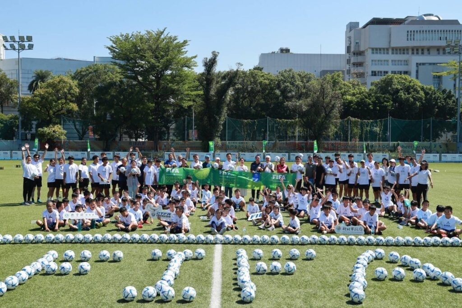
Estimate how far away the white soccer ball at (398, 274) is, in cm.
951.6
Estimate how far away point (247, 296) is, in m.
8.234
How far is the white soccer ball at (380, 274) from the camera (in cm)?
956.2
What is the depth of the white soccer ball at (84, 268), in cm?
978.9
